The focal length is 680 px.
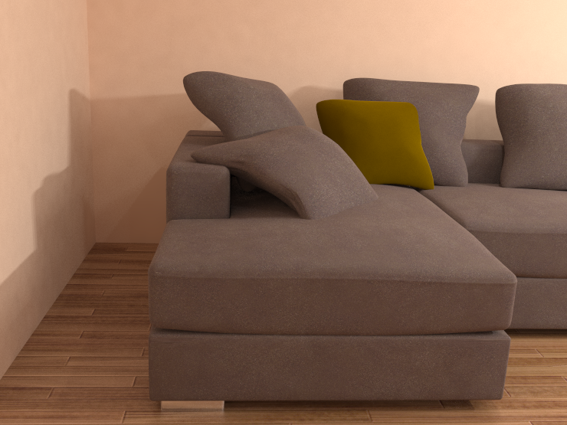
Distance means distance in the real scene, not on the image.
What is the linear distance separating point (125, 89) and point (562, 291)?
2684mm

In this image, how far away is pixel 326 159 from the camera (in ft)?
9.71

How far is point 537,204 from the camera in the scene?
3.20 metres

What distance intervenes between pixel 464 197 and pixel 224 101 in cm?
127

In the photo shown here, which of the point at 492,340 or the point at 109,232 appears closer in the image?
the point at 492,340

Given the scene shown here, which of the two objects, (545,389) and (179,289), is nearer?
(179,289)

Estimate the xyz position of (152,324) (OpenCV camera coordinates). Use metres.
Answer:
(-0.44, 0.37, 2.27)

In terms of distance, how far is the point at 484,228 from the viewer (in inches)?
116

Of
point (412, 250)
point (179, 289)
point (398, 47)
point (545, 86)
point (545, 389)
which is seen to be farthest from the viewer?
point (398, 47)

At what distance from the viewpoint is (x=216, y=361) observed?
90.7 inches

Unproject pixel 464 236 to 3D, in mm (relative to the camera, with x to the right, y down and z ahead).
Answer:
(718, 94, 2677)

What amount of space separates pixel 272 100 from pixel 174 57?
36.2 inches

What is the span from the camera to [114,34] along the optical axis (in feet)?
13.2

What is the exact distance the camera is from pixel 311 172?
2823mm

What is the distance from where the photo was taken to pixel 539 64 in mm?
4247

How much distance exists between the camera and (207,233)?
2542 mm

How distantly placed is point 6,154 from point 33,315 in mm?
762

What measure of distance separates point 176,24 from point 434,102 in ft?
5.13

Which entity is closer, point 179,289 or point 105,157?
point 179,289

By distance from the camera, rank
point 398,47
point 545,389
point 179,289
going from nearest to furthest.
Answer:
point 179,289 → point 545,389 → point 398,47

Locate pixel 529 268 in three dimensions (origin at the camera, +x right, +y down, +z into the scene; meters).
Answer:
(1.09, 0.25, 2.99)

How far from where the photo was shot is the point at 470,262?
2.38 m

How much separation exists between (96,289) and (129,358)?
844 mm
